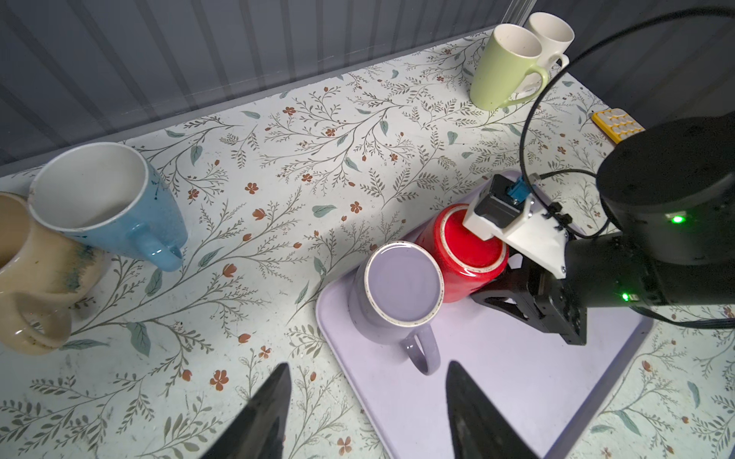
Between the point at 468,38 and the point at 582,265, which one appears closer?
the point at 582,265

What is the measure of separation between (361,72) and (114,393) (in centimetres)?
53.0

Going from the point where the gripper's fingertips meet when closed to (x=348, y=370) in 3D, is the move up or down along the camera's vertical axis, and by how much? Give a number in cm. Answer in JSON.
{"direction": "down", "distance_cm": 8.8}

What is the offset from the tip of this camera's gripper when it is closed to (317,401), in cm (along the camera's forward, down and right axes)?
(16.4, 11.0, -5.0)

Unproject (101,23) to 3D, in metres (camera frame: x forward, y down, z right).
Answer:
(0.291, -0.218, -0.301)

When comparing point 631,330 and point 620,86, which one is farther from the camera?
point 620,86

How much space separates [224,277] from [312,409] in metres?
0.164

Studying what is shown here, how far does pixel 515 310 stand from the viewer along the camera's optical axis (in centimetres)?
27.5

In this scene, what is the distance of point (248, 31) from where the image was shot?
37.6 cm

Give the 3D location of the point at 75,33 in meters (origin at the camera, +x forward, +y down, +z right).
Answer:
(0.286, -0.204, -0.324)

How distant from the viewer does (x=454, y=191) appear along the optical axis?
1.296 feet

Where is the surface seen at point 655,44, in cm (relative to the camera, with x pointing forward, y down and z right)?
(48.9, -32.9, 54.7)

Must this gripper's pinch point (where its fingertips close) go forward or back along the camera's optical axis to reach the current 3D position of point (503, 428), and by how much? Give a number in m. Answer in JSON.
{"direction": "back", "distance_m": 0.030}

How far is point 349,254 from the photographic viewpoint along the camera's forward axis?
32.8cm

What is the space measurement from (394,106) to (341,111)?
0.317 feet

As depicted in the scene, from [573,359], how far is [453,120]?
373 millimetres

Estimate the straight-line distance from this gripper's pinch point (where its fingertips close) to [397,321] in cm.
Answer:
12.5

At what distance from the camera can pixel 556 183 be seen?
1.416 feet

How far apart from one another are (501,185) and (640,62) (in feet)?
1.963

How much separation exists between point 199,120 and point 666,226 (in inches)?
19.73

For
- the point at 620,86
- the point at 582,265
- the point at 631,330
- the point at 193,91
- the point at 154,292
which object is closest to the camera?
the point at 582,265

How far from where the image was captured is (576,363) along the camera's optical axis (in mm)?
307

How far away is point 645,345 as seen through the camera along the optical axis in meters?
0.332

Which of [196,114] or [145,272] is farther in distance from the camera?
[196,114]

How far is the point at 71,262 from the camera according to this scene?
0.227 m

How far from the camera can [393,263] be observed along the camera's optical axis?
23.7cm

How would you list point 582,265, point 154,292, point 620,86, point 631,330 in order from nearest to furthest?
point 582,265 → point 154,292 → point 631,330 → point 620,86
